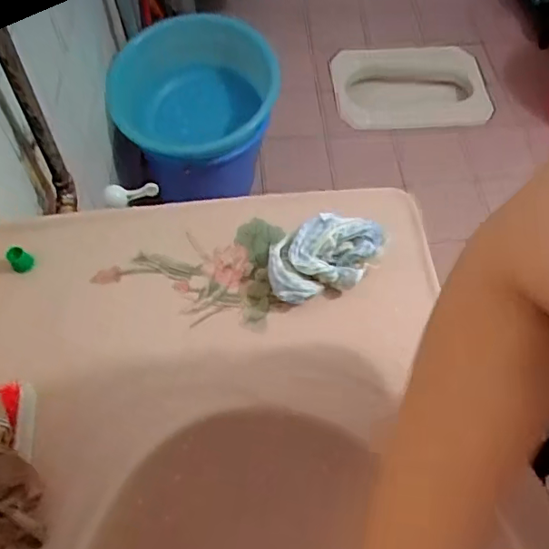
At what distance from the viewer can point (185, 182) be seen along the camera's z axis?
1.22 m

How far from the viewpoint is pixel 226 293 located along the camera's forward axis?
18.19 inches

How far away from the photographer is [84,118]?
991 mm

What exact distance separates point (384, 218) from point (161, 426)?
260mm

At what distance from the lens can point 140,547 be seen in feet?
1.40

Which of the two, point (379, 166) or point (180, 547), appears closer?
point (180, 547)

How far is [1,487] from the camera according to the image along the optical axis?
1.154ft

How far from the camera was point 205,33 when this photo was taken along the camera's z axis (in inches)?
44.26

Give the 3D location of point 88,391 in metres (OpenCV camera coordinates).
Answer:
(-0.147, 0.093, 0.429)

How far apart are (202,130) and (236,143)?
0.08m

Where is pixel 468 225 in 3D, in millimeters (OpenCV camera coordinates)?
(518, -131, 1455)

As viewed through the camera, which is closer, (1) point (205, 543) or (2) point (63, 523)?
(2) point (63, 523)

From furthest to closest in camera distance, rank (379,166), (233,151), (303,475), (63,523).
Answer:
(379,166) → (233,151) → (303,475) → (63,523)

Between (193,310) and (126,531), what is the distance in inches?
7.01

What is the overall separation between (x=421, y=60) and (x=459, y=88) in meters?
0.14

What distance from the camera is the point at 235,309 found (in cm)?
45.4

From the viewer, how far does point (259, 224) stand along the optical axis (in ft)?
1.64

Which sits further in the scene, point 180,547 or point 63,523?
point 180,547

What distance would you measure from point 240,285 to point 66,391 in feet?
0.53

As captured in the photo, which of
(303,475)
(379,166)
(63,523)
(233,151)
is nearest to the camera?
(63,523)

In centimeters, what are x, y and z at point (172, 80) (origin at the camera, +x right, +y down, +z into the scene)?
(-21.4, -40.9, 114.5)

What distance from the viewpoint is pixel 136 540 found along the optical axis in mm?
425

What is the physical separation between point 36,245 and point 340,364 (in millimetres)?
297
